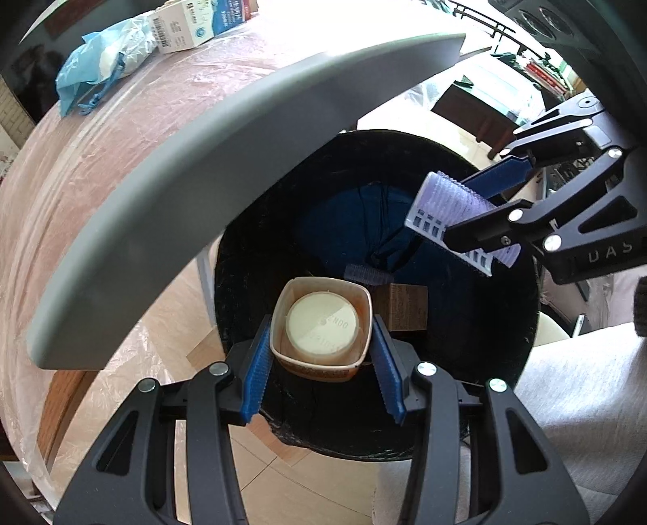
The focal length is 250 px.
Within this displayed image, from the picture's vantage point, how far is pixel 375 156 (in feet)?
0.527

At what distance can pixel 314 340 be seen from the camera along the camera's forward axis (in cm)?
9.5

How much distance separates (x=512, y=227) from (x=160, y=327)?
0.893 meters

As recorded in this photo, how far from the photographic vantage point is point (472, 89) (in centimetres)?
42.7

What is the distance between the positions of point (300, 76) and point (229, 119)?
0.101 feet

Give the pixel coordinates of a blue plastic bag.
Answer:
(101, 68)

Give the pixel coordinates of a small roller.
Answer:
[366, 275]

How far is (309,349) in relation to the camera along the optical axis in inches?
3.65

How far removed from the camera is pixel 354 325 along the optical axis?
0.097 m

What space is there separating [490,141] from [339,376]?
0.709m

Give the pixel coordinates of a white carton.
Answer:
(189, 24)

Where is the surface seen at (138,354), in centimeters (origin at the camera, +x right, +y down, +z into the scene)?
(-59.6, 29.7, 61.2)

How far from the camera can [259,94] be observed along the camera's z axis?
0.214ft

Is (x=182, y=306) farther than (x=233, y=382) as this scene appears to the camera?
Yes

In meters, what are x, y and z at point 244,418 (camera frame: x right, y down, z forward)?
(-0.021, 0.043, 0.057)

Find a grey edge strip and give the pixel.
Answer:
[201,189]

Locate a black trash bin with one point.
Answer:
[505, 363]

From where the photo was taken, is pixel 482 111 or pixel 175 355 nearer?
pixel 482 111

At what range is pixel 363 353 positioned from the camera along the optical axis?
0.296 ft

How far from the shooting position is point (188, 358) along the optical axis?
0.657 meters

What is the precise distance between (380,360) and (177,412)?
0.073 m

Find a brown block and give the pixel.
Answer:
(406, 306)

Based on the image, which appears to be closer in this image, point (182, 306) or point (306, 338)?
point (306, 338)
